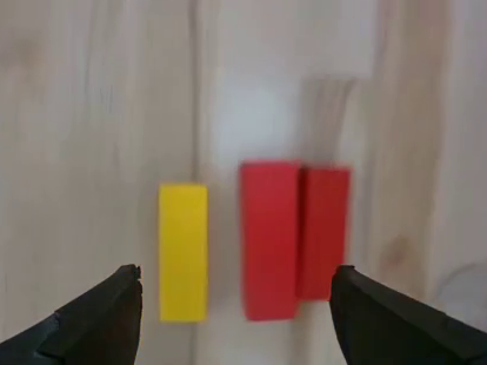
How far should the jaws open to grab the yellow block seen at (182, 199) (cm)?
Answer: 2.5 centimetres.
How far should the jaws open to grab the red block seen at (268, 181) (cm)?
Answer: 3.0 centimetres.
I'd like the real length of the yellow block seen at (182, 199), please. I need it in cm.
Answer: 7.5 centimetres.
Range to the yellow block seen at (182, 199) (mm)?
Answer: 201 millimetres.
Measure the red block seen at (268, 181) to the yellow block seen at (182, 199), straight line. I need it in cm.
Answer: 4.7 centimetres.
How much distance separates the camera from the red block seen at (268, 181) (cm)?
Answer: 20.5 centimetres.
